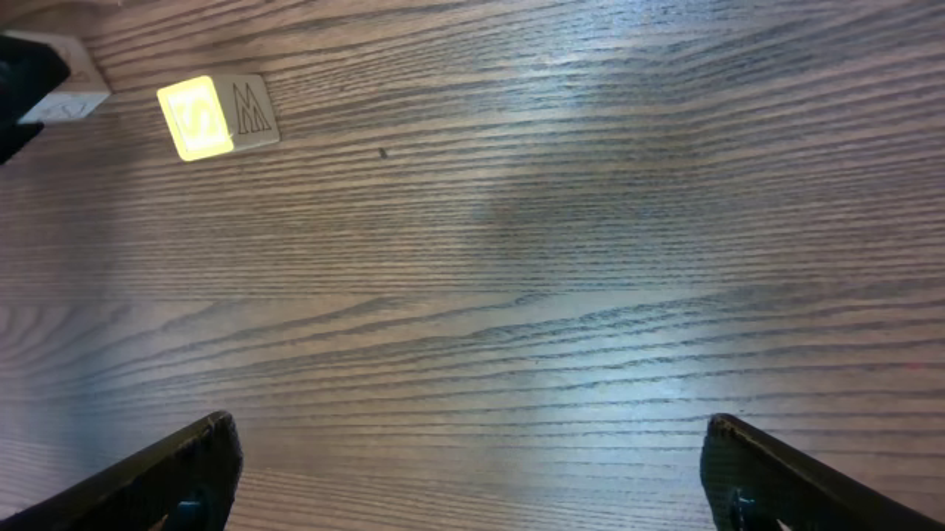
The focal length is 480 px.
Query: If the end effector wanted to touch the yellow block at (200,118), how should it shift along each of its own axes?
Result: Left by 10.9 cm, up by 4.5 cm, forward by 12.6 cm
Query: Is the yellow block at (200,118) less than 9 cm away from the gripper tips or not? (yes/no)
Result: No
